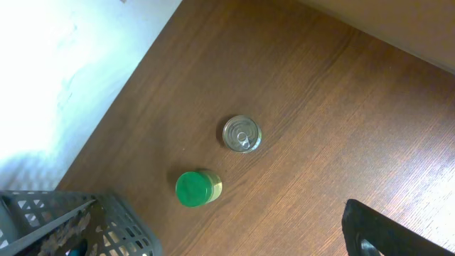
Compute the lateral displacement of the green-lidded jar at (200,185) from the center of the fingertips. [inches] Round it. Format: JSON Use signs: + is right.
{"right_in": -2}
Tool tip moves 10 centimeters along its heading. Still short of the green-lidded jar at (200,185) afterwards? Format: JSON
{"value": true}
